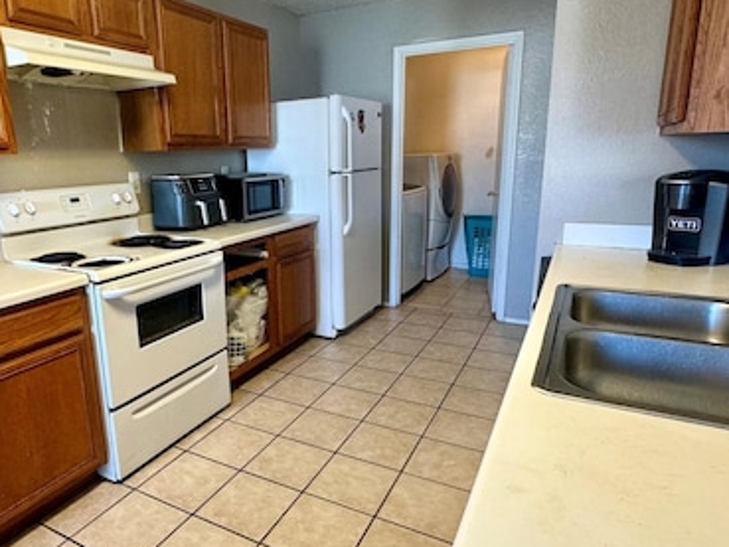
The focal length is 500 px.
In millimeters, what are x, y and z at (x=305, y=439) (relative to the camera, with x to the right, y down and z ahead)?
(-284, 739, 2222)

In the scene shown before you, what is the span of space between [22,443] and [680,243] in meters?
2.30

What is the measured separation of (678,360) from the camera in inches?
47.3

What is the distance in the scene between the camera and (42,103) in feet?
6.61

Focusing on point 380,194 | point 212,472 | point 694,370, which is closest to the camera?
point 694,370

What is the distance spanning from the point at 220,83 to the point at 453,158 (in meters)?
3.10

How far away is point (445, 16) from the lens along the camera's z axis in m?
3.65

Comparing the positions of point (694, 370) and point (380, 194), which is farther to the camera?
point (380, 194)

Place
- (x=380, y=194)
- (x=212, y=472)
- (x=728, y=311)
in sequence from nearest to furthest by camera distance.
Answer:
(x=728, y=311), (x=212, y=472), (x=380, y=194)

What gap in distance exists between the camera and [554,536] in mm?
591

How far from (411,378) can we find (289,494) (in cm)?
116

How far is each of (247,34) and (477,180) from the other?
9.98 ft

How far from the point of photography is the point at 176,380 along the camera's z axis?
81.7 inches

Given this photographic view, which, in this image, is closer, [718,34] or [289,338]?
[718,34]

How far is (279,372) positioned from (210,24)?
1.94 m

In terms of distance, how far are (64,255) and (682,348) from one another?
2.09m

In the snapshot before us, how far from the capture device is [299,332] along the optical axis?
316 centimetres

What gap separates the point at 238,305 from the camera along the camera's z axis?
2.65 metres

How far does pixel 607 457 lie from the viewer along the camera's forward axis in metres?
0.75

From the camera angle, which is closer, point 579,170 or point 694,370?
point 694,370

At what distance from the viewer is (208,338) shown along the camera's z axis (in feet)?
7.37

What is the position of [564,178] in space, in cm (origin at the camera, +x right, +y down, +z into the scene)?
(81, -40, 225)

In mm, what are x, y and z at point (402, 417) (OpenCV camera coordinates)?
(153, 688, 2443)
